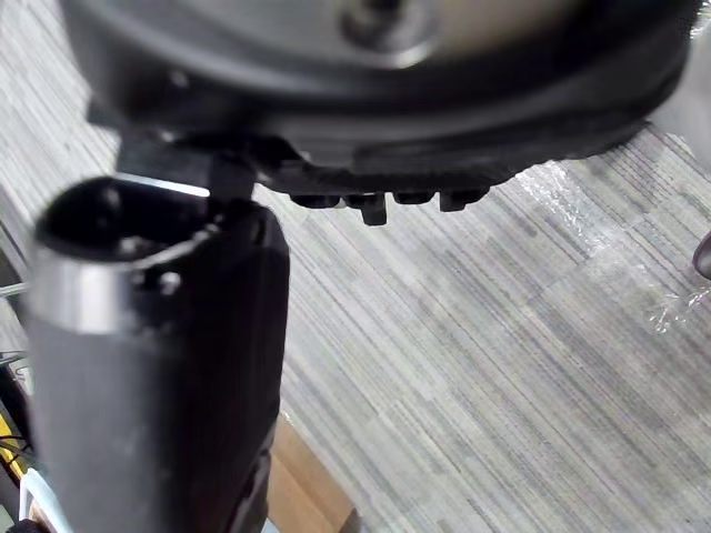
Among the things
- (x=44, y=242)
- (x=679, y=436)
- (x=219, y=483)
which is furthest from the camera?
(x=679, y=436)

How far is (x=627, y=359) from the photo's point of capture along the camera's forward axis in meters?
0.562

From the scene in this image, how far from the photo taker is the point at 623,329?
55.6 centimetres

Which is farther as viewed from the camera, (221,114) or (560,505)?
(560,505)

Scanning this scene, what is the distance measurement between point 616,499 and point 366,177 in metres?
0.822

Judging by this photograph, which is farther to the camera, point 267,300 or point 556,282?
point 556,282

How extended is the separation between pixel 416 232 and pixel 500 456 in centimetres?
46.8

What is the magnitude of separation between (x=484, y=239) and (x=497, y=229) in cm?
2.7

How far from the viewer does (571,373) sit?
600 millimetres

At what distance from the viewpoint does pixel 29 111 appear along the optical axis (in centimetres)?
100.5

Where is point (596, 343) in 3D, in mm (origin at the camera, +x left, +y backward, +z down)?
(-395, -573, 113)

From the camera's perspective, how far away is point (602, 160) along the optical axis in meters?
0.529

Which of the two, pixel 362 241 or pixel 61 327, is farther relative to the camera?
pixel 362 241

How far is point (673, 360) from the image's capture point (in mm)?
541

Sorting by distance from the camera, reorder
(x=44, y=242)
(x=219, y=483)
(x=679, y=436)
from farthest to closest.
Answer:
(x=679, y=436), (x=219, y=483), (x=44, y=242)

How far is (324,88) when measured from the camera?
0.047 m

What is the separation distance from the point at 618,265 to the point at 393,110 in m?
0.642

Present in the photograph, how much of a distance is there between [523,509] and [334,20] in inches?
33.09

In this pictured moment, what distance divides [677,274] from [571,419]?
0.988 feet

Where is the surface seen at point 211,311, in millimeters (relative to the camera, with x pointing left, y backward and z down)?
(24, -53, 5)

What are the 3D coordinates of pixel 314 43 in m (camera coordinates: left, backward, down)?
(0.007, -0.044, -0.031)

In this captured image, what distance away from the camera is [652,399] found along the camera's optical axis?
56.1cm

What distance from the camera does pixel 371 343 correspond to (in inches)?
28.25
